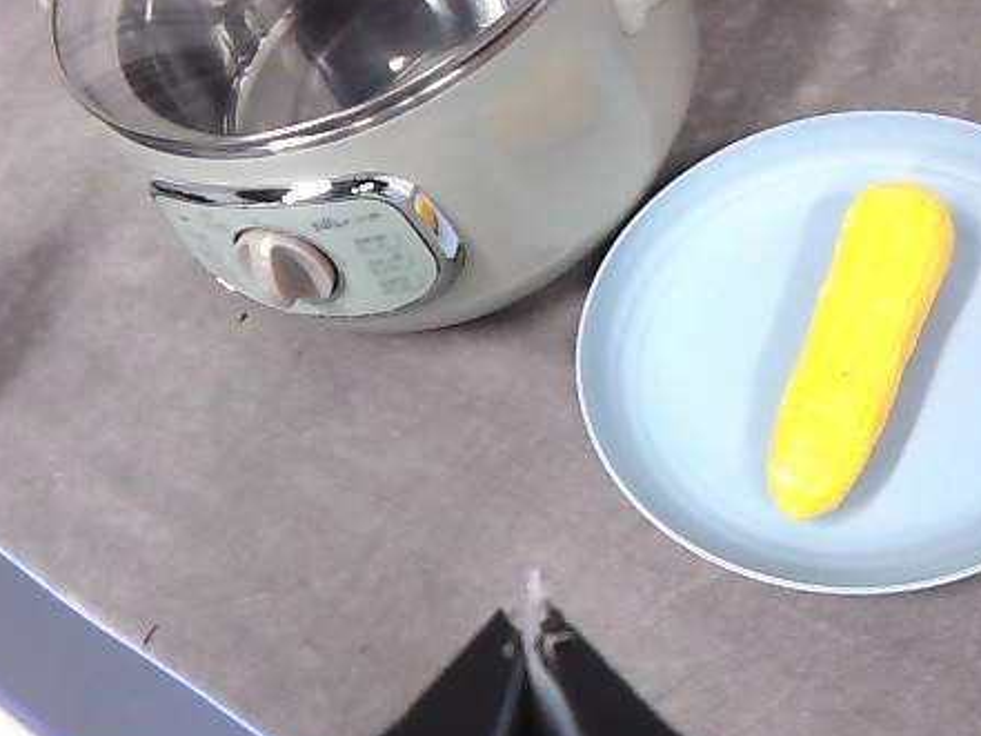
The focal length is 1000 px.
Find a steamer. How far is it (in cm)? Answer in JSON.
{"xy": [466, 110], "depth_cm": 33.3}
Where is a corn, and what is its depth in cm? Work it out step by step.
Position in the image: (861, 347)
Edge pixels: (800, 518), (917, 185)
Span in the image = √((917 − 800)² + (518 − 185)²) = 353 px
True span ≈ 12.9 cm
Depth = focal length × true span ÷ span in the image = 1000 × 12.9 ÷ 353 = 36.5 cm
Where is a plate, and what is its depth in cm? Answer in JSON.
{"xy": [690, 410], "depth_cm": 39.2}
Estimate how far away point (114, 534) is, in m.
0.456
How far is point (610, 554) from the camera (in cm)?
38.1
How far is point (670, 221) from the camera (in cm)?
41.6
